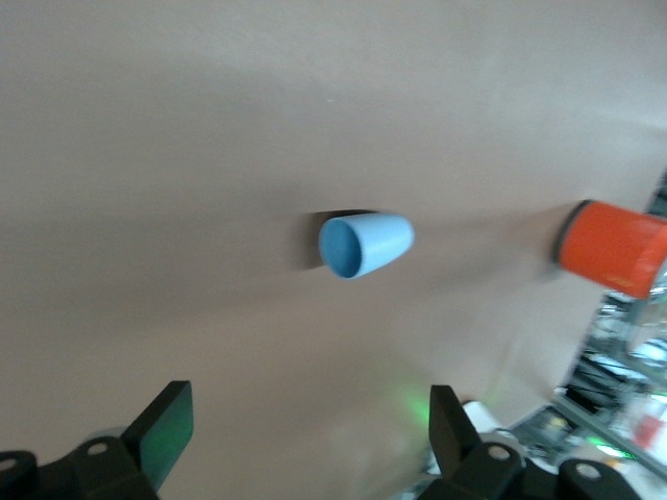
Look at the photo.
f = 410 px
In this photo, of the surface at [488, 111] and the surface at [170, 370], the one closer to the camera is the surface at [170, 370].
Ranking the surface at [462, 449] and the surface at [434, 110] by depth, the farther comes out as the surface at [434, 110].
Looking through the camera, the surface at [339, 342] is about 24.6 inches away.
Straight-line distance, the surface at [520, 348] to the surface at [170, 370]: 37.0 inches.
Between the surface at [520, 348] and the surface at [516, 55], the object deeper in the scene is the surface at [520, 348].
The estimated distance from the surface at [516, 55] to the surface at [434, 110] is 7.1 inches.
